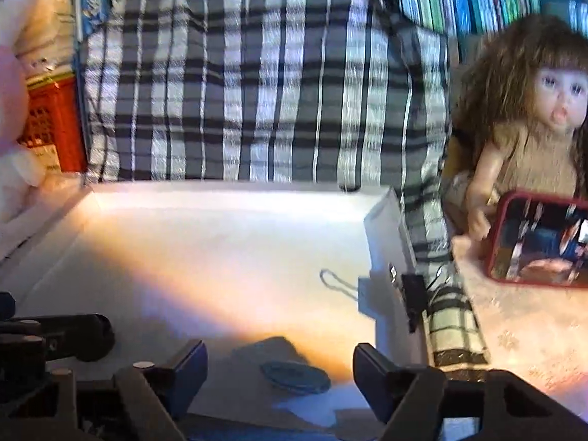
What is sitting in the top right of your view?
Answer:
A doll
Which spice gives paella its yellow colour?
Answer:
Saffron
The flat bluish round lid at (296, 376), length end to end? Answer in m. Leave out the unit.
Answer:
0.038
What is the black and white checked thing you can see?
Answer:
A piece of plaid cloth
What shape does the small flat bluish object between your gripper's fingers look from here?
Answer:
Oval
